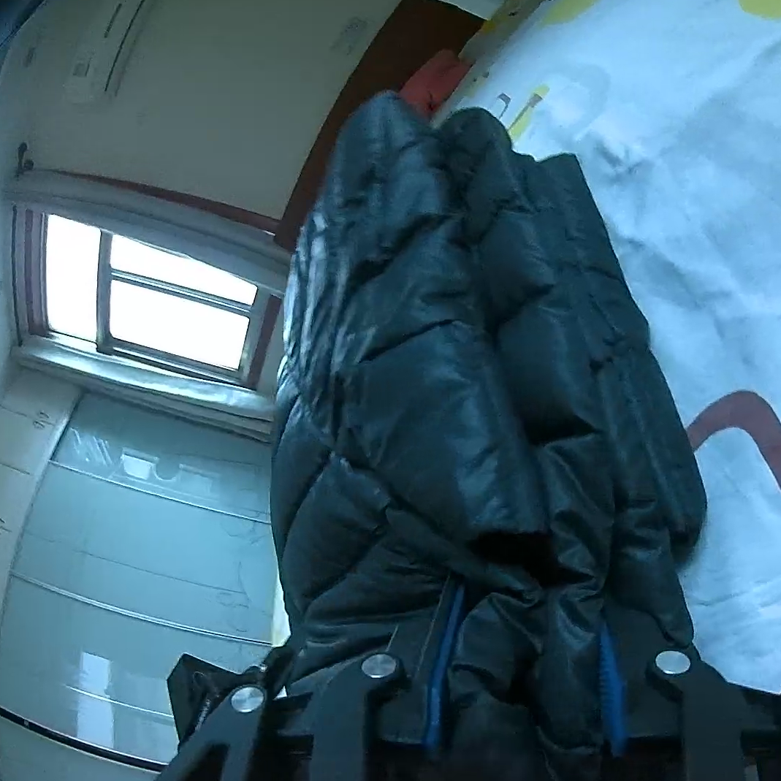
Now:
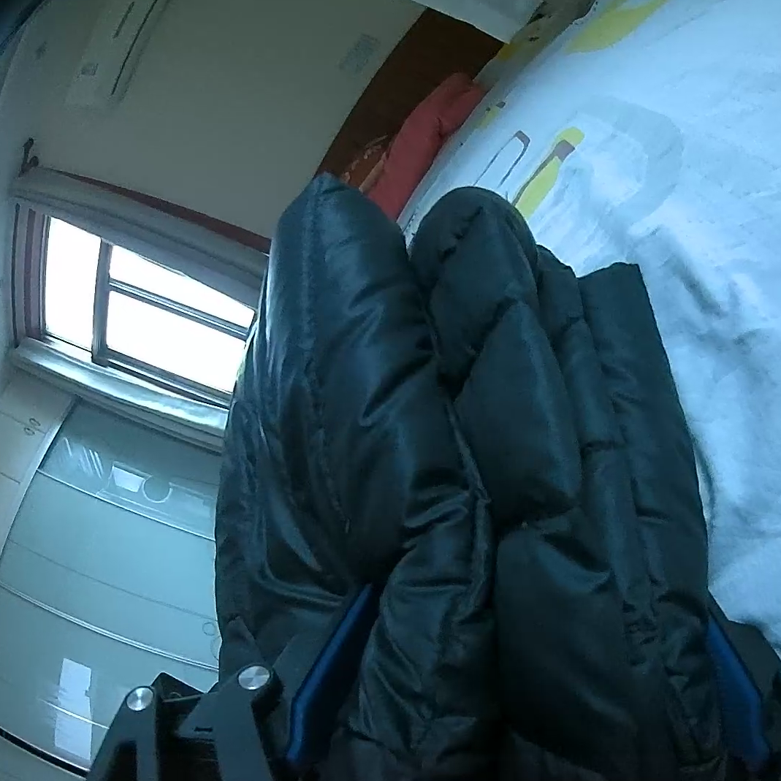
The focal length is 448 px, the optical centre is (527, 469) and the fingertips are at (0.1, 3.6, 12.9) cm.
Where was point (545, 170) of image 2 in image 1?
[522, 117]
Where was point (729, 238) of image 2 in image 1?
[630, 127]
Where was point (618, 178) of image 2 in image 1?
[570, 111]
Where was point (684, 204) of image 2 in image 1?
[607, 115]
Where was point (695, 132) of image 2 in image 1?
[618, 75]
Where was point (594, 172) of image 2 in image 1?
[554, 110]
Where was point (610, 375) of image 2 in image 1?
[571, 241]
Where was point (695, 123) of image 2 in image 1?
[620, 69]
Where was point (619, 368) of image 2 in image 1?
[575, 233]
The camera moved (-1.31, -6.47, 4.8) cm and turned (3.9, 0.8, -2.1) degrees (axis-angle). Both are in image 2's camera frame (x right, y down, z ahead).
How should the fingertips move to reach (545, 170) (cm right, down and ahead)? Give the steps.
Match in image 1: (522, 117)
Lens distortion: too large to triangulate
Depth: about 24.8 cm
Right of the camera: about 1.2 cm
Down from the camera: about -19.7 cm
Offset = (right, down, depth) - fingertips = (1.2, -19.7, 24.8) - (0.1, 3.6, 12.9) = (1.1, -23.3, 11.9) cm
Between the fingers? no
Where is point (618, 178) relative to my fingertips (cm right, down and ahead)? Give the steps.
Match in image 1: (570, 111)
Lens distortion: noticeable, but triangulation still works here
With the camera's turn undone = (570, 111) rotated by (-3.9, -0.8, 2.1) degrees = (574, 160)
Disparity in x = 574 - 618 = -44 px
Pixels from centre = 574 - 527 = 47 px
Depth = (focal length * move right - pixels from centre * move ahead) / disparity = (448 * (-1.31) - 47 * 4.8) / (-44) = (-586.88 - 225.6) / (-44) = -812.48 / (-44) = 18.5 cm
Right of the camera: about 4.5 cm
Down from the camera: about -14.4 cm
Offset = (right, down, depth) - fingertips = (4.5, -14.4, 18.5) - (0.1, 3.6, 12.9) = (4.4, -18.0, 5.6) cm
Between the fingers? no
